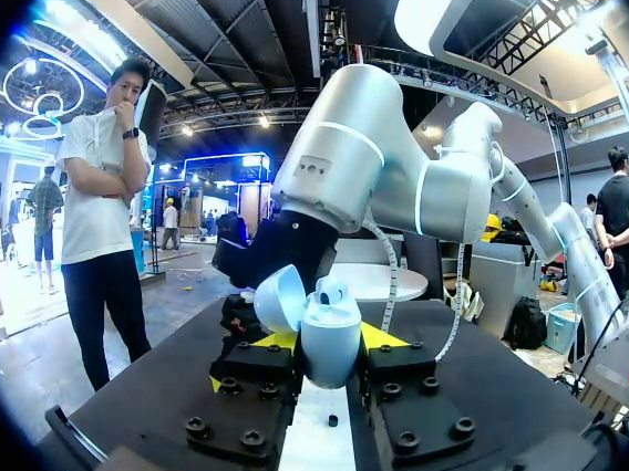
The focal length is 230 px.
Question: Work out how far the surface at (388, 136) is from the camera's viewpoint. (Unit: m)
Answer: 0.215

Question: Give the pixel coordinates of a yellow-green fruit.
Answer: Not found.

Question: Report the point-to-point distance between the surface at (153, 378) and the surface at (370, 165). (Unit: m)
Answer: 0.401

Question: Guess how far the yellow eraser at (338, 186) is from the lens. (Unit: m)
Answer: Not in view.

Question: Find any case and give the pixel.
Answer: (330, 345)

